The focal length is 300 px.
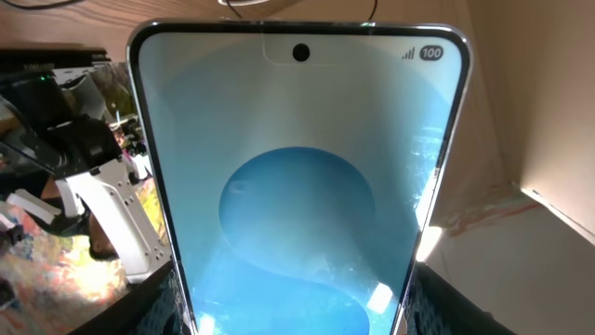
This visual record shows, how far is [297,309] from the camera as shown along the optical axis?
91mm

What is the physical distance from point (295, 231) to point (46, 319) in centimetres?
298.4

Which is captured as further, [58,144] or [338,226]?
[58,144]

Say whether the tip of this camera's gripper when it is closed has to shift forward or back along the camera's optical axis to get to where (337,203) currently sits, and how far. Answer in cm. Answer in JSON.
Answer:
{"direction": "back", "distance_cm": 1.9}

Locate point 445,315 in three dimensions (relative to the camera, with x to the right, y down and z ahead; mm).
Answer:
(32, 32, 66)

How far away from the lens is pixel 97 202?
1.395 feet

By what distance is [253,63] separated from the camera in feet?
0.202

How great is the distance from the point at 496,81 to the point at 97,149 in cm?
91.0

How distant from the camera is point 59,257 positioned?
205.6cm

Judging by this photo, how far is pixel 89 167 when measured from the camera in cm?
40.4

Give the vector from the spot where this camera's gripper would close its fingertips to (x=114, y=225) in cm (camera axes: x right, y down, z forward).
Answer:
(-26.7, 5.1, 34.3)

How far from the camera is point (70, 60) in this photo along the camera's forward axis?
43.7cm

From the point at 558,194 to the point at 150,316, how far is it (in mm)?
975

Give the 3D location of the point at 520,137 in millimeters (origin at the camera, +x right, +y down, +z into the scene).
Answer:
(595, -83, 799)

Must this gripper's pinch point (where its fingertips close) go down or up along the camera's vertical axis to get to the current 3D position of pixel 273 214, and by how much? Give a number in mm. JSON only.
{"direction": "up", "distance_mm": 22}

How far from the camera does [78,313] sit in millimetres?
2156

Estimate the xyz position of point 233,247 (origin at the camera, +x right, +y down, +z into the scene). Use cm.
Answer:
(-1.7, 2.1, 8.1)

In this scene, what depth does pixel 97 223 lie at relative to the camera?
44.7 cm

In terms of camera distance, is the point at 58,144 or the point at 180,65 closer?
the point at 180,65

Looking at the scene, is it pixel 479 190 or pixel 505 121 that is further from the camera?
pixel 479 190

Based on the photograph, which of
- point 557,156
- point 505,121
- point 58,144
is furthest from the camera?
point 505,121

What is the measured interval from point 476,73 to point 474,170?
296 millimetres

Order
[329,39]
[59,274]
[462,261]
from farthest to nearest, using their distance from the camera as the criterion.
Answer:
[59,274] > [462,261] > [329,39]

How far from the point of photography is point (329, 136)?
0.226 ft

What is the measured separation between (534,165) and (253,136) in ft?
3.187

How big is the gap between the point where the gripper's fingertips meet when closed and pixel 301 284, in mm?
8

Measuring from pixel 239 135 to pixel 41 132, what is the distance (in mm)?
457
